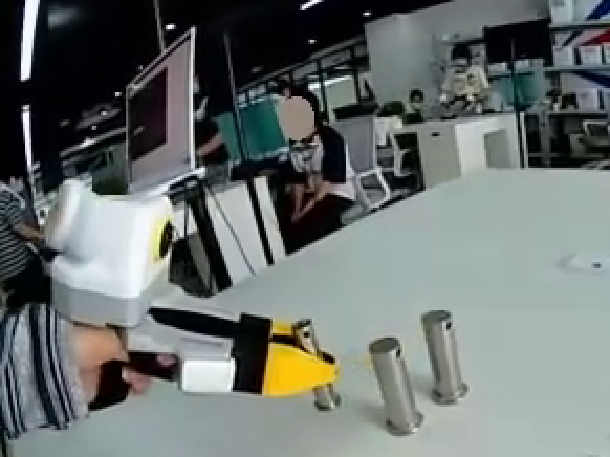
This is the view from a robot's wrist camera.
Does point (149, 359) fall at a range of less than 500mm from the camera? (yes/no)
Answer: Yes.
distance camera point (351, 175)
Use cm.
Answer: Roughly 265.5cm.
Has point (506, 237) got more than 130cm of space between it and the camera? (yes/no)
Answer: No.
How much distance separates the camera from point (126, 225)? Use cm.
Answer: Roughly 23.0cm.
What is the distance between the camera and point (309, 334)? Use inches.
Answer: Roughly 10.7in.
